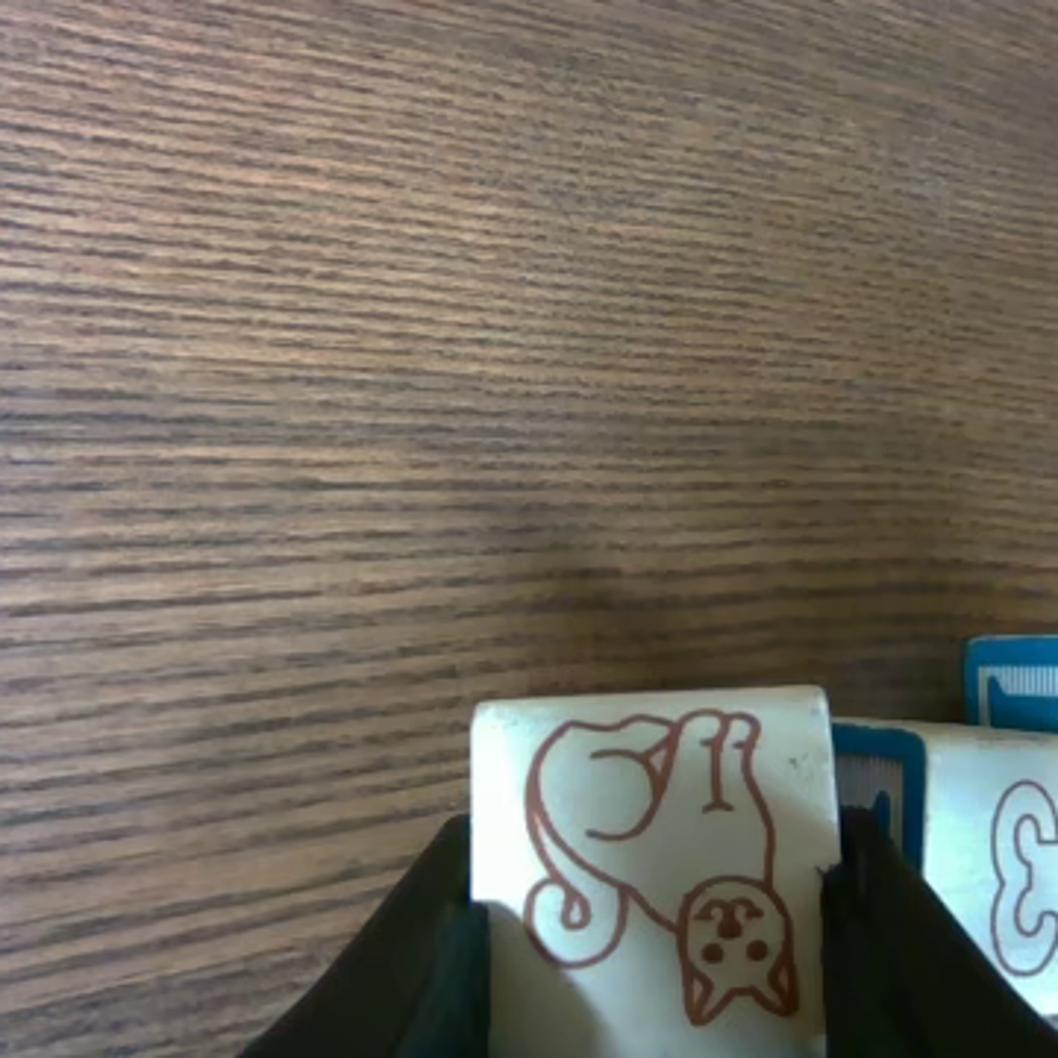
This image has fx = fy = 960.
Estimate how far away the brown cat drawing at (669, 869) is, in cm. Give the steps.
Physical size ≈ 1.9 cm
Opposite edges: (541, 880), (770, 861)
Apparent size = √((770 − 541)² + (880 − 861)²) = 230 px
Distance from the camera = focal length × physical size ÷ apparent size = 960 × 1.9 ÷ 230 = 7.9 cm
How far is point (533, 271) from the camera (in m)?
0.12
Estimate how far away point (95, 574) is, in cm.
9.2
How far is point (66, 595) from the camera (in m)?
0.09
